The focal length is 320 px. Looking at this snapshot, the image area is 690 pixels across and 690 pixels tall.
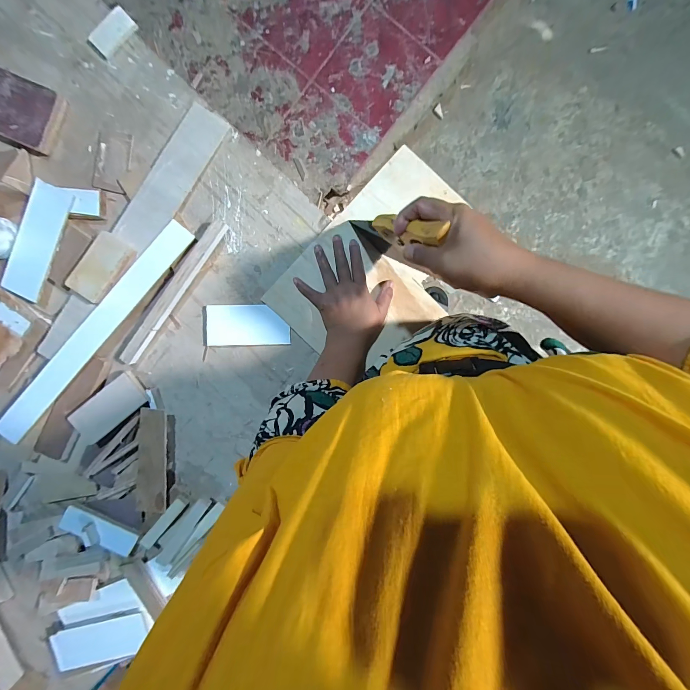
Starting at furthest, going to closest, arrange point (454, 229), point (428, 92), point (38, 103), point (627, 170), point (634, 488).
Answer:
point (627, 170) → point (428, 92) → point (38, 103) → point (454, 229) → point (634, 488)

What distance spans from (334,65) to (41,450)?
1255 mm

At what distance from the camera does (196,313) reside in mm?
523

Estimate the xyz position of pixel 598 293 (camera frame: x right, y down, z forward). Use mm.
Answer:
(195, -40, 248)

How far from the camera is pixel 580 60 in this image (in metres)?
1.083

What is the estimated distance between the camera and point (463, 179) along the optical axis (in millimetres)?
1152

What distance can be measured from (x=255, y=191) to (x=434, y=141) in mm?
915

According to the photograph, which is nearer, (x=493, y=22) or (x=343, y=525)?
(x=343, y=525)

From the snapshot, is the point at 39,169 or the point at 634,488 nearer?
the point at 634,488

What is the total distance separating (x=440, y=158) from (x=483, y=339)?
106.4 cm

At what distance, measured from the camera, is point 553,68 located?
1088mm

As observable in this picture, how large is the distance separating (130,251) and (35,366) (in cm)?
24.6

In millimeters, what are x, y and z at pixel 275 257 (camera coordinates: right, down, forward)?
(-111, -141, 516)

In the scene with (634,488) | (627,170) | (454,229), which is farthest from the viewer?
(627,170)

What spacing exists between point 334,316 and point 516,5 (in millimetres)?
1310

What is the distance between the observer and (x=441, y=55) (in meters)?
0.996

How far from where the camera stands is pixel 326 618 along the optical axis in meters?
0.137

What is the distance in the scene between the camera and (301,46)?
101.8 cm

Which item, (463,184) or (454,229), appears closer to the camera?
(454,229)

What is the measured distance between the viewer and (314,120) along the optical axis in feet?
3.411

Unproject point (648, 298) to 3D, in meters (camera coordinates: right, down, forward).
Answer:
(0.227, -0.035, 0.241)

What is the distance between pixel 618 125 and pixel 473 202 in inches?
21.33

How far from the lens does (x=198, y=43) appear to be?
1024 millimetres
